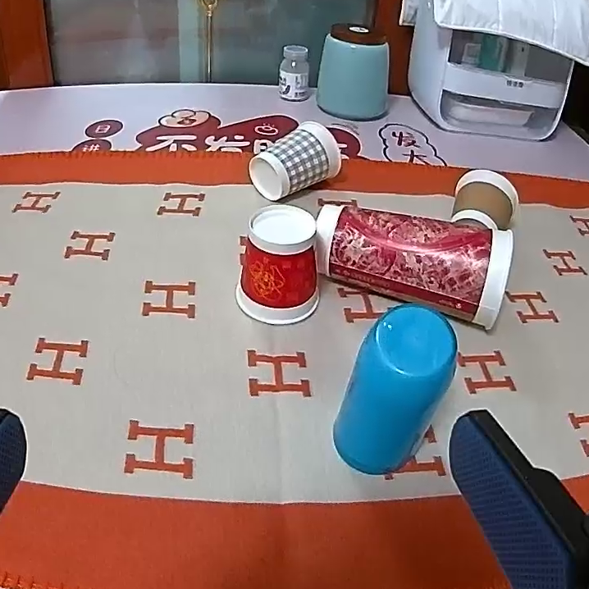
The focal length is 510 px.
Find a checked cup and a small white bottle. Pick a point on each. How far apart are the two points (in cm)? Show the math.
Checked cup: pixel (297, 159), depth ≈ 53.5 cm
Small white bottle: pixel (294, 73), depth ≈ 77.3 cm
Difference across the image ≈ 20.3 cm
Depth difference = 77.3 - 53.5 = 23.8 cm
Distance = √(difference across the image² + depth difference²) = √(20.3² + 23.8²) = 31.3 cm
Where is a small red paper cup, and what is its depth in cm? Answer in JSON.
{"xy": [278, 276], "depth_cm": 39.4}
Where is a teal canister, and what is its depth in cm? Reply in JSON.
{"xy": [352, 75], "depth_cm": 70.3}
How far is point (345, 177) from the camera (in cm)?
60.3
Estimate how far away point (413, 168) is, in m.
0.628
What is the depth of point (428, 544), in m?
0.270
